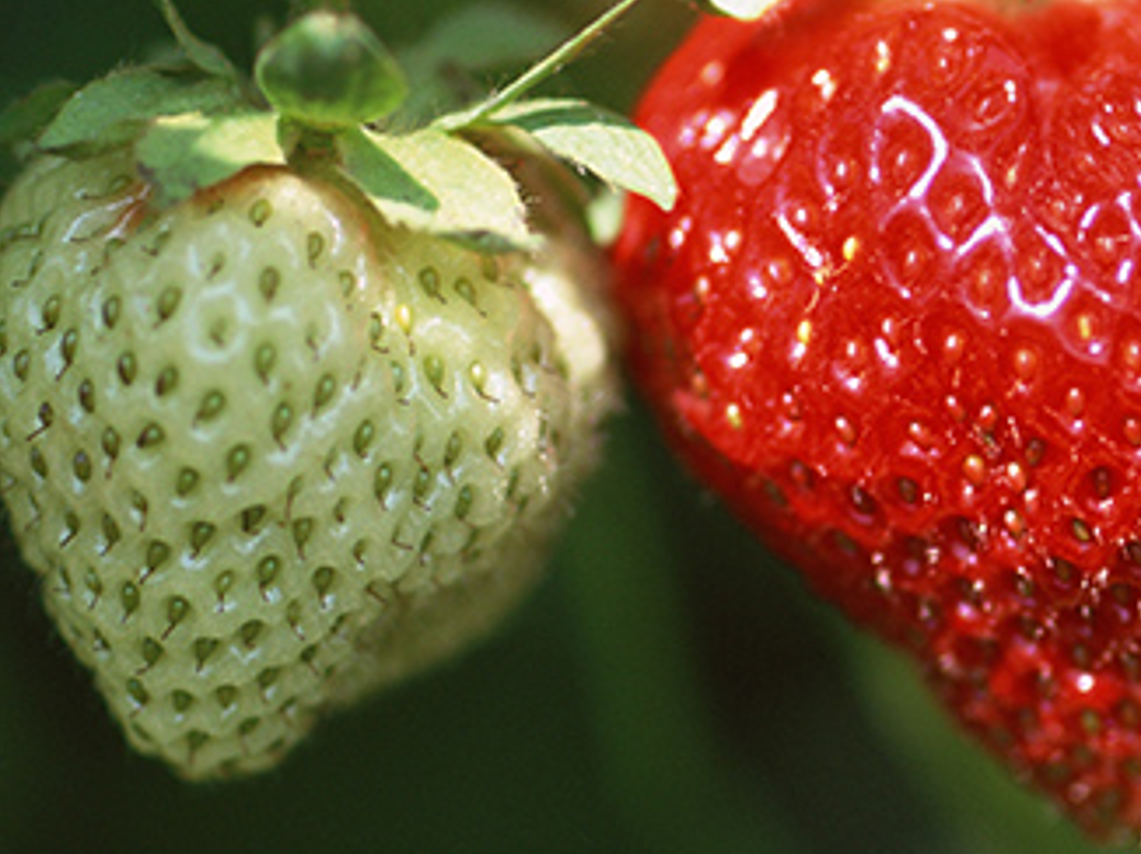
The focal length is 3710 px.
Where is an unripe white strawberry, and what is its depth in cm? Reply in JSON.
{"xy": [288, 376], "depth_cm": 17.3}
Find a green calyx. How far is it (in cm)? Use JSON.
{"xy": [351, 117], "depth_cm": 17.3}
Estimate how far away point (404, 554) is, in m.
0.18
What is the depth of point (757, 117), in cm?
18.4
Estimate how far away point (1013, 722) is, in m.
0.19
